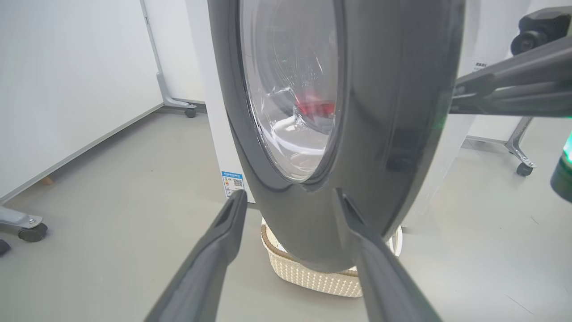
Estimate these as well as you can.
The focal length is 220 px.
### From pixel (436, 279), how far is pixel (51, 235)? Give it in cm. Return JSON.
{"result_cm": 93.8}

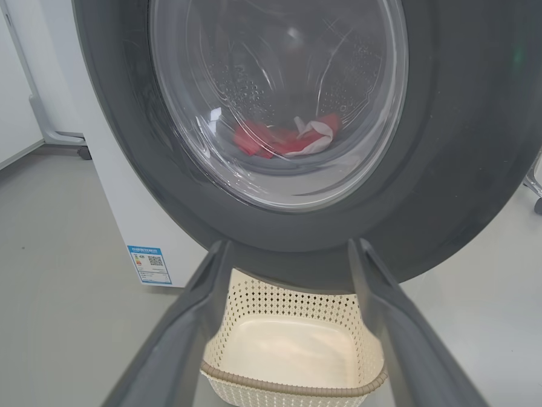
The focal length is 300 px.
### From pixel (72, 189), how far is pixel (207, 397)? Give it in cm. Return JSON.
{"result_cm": 72.2}

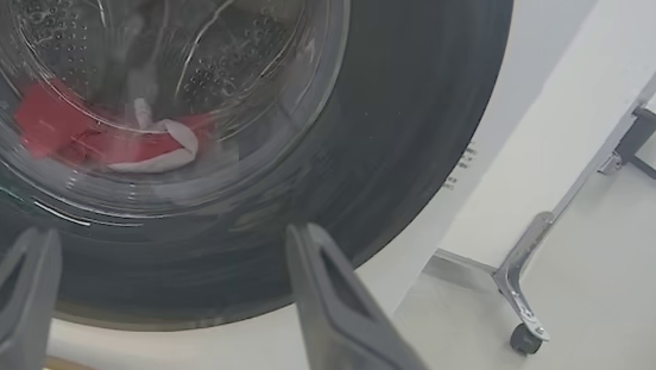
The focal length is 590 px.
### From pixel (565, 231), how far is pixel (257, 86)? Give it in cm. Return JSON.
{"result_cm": 153.9}

